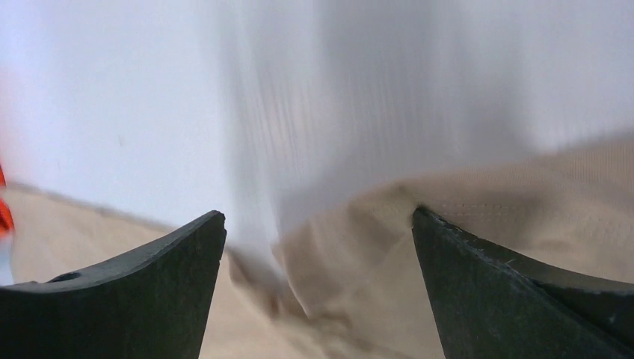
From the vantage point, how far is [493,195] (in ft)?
0.469

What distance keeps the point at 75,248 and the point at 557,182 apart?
395 millimetres

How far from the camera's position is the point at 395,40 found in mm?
153

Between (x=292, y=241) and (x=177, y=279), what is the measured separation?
0.100m

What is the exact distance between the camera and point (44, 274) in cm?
35.7

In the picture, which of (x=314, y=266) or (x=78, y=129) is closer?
(x=314, y=266)

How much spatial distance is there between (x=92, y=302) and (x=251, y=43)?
166 millimetres

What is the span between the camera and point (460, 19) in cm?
14.0

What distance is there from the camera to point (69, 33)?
273mm

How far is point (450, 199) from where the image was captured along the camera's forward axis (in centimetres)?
15.2

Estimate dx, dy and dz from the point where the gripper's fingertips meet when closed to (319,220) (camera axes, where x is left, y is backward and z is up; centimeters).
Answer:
(0.0, -3.6, -0.6)

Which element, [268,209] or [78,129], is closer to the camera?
[268,209]

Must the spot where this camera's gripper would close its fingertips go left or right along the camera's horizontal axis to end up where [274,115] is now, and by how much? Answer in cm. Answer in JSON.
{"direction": "left", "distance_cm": 2.6}

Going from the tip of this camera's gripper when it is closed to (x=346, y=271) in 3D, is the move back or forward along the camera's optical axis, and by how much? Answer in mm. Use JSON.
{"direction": "forward", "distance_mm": 32}

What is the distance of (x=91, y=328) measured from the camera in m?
0.063

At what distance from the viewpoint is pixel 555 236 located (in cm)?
13.5

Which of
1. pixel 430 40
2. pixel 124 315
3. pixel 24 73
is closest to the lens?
pixel 124 315

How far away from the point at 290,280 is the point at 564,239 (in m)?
0.143

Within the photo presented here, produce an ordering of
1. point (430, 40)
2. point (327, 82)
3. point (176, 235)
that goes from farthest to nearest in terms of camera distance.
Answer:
point (327, 82) → point (430, 40) → point (176, 235)

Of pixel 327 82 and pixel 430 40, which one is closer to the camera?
pixel 430 40

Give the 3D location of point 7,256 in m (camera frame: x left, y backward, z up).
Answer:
(0.388, -0.396, -0.093)

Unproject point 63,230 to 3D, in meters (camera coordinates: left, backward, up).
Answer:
(0.260, -0.323, -0.051)

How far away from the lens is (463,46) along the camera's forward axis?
141mm

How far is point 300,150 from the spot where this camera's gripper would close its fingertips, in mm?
51

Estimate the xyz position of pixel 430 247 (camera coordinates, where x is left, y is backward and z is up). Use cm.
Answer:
(-4.4, -12.7, -2.6)

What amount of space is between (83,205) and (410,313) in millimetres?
305

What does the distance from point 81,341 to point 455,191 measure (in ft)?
0.471
